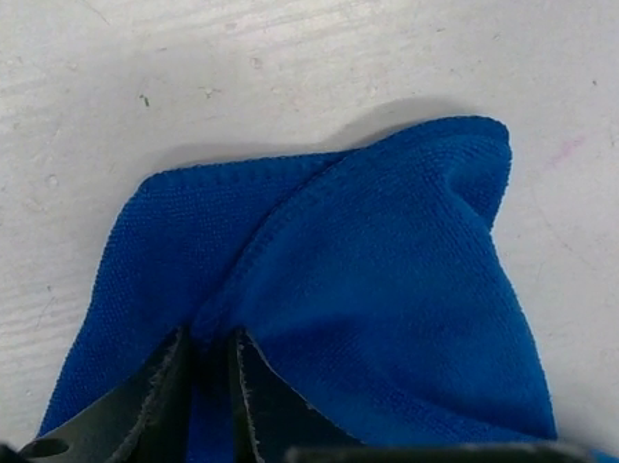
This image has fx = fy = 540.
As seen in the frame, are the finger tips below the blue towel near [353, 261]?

yes

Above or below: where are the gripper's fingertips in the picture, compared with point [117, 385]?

above

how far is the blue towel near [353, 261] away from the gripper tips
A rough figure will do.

4 cm

